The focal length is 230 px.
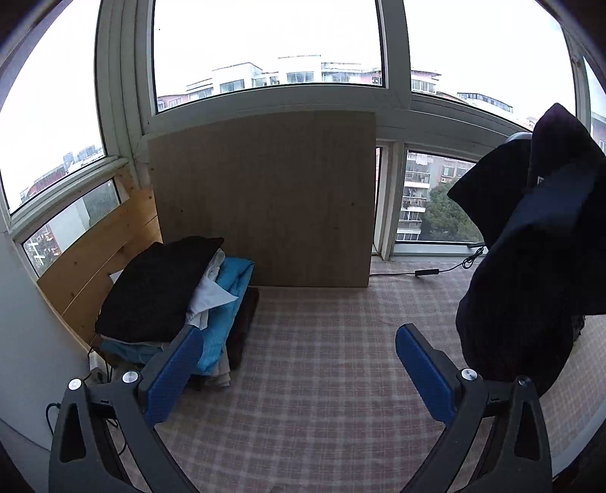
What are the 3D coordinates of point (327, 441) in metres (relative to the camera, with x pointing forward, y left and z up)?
(0.270, -0.040, -0.281)

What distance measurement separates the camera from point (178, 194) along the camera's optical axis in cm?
49.6

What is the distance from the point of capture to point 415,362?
0.083 metres

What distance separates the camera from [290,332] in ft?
1.479

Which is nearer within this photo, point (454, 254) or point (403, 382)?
point (403, 382)

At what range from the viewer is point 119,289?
318 mm

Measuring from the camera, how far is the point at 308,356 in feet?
1.324

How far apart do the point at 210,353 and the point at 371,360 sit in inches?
10.96

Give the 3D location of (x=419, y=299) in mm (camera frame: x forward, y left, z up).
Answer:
(497, -281, -103)

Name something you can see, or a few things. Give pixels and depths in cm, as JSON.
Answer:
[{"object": "plaid cloth", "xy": [322, 379], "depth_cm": 36.3}]

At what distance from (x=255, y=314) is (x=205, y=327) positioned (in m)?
0.182

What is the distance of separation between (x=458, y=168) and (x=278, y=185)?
0.522 metres

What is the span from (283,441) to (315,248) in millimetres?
404

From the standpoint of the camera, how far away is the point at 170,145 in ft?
1.436

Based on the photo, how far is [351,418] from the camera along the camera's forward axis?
299 mm

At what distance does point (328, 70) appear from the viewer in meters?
0.437

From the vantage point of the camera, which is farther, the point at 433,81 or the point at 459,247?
the point at 459,247

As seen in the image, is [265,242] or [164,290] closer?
[164,290]
